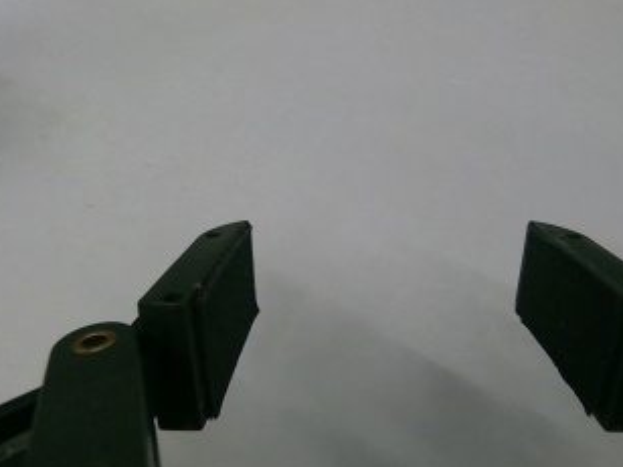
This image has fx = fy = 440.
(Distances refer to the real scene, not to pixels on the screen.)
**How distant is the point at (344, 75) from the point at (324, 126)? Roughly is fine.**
4 centimetres

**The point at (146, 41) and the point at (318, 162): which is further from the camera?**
the point at (146, 41)

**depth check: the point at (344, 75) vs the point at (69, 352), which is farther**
the point at (344, 75)

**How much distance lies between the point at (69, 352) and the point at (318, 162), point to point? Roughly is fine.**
12 centimetres

